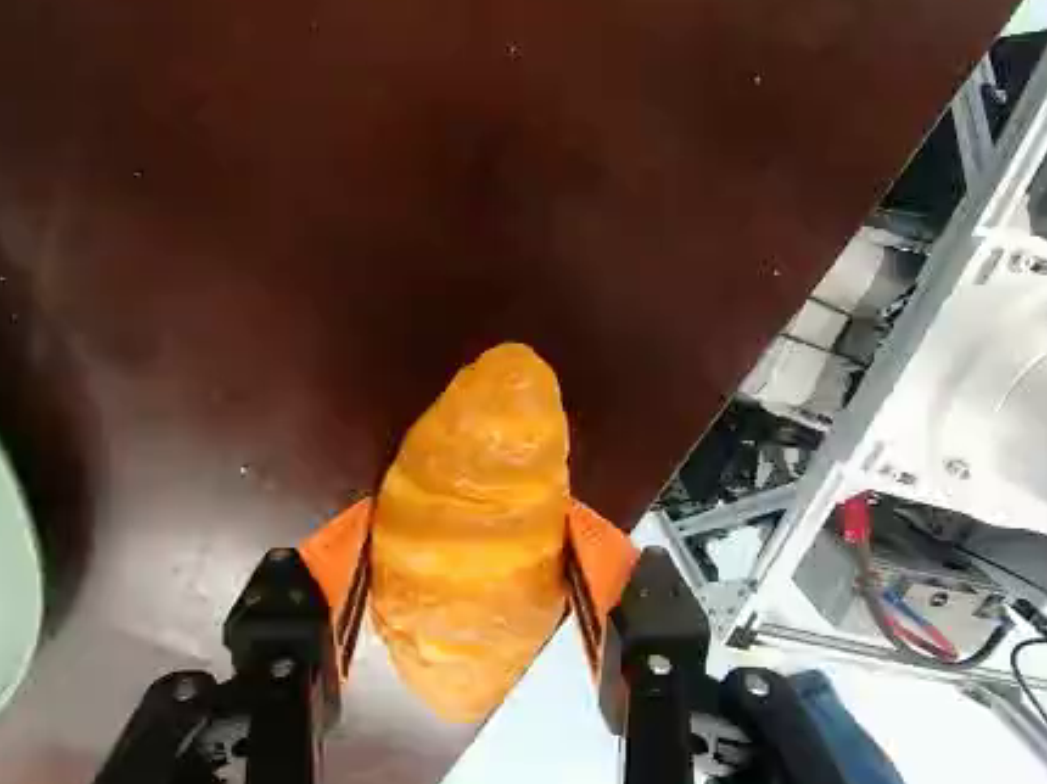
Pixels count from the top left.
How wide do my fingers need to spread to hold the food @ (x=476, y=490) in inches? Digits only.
2.2
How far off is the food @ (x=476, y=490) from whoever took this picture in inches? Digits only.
6.4
